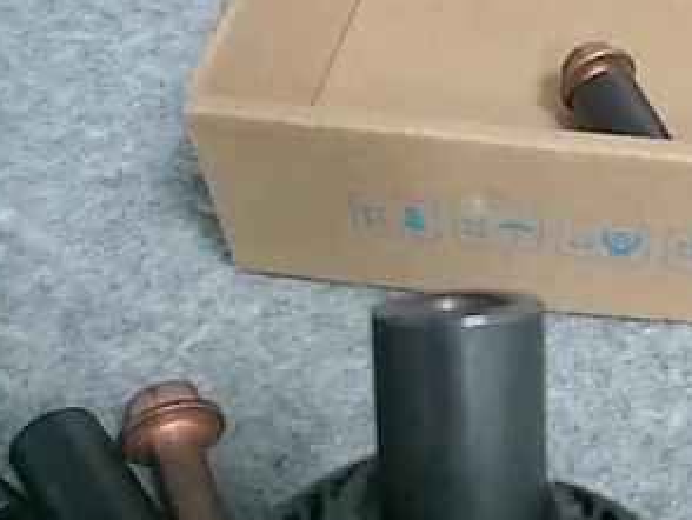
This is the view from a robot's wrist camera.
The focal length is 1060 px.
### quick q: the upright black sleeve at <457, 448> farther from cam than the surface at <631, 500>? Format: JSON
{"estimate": false}

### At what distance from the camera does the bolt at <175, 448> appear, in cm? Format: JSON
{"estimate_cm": 21.3}

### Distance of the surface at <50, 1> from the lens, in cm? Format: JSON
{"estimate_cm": 34.4}

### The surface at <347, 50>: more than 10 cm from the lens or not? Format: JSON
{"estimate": true}

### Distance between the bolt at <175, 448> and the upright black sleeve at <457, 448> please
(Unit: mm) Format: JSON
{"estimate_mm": 109}

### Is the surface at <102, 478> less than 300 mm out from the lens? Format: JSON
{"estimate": true}

